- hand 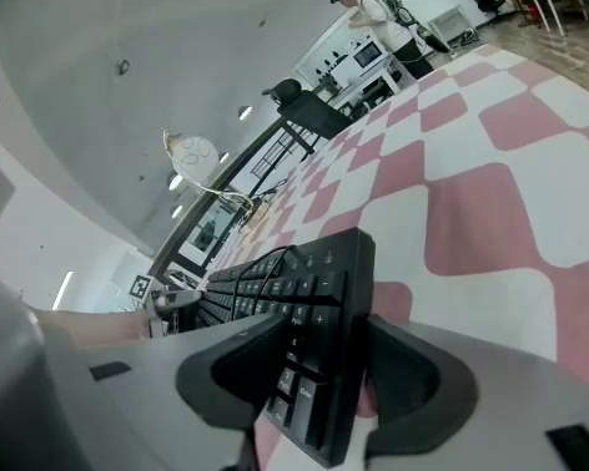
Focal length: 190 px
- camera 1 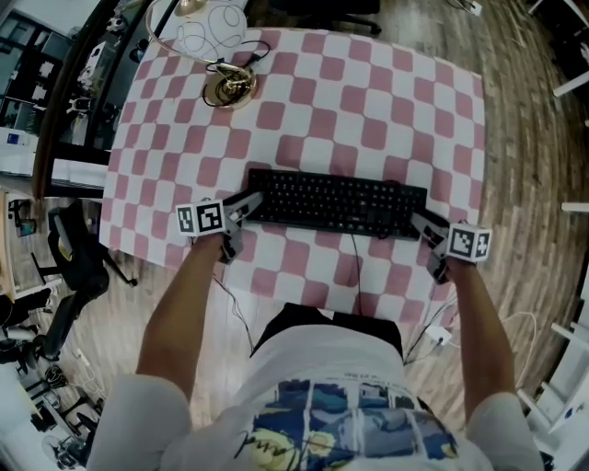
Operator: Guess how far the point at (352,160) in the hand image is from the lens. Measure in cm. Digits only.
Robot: 30.3
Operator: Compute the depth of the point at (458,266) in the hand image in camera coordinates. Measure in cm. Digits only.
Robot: 8.3
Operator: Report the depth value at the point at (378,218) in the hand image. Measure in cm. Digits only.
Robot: 16.5
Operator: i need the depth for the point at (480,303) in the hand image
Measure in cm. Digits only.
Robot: 6.4
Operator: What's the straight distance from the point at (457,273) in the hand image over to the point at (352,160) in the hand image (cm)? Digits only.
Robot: 27.1
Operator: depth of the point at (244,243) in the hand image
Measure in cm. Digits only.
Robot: 59.9
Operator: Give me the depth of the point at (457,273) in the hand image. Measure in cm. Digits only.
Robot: 8.2
